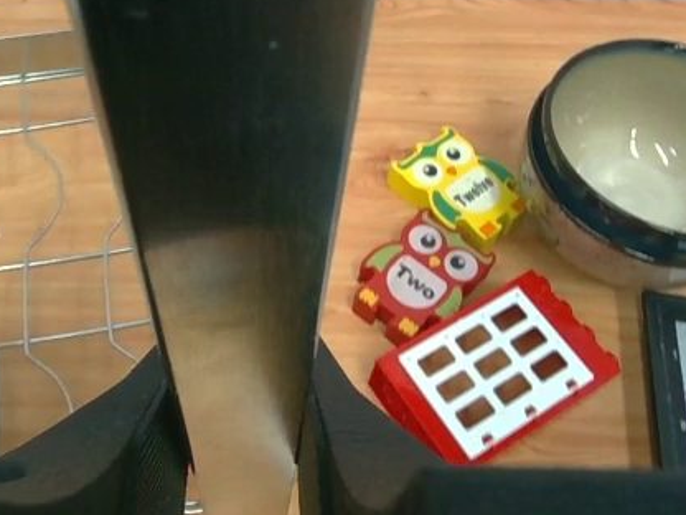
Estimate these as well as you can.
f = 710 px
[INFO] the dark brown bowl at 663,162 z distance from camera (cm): 37.4
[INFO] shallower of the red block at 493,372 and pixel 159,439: pixel 159,439
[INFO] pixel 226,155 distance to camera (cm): 6.2
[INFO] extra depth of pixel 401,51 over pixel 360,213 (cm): 7.0
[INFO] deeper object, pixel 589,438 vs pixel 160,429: pixel 589,438
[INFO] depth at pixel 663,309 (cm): 37.1
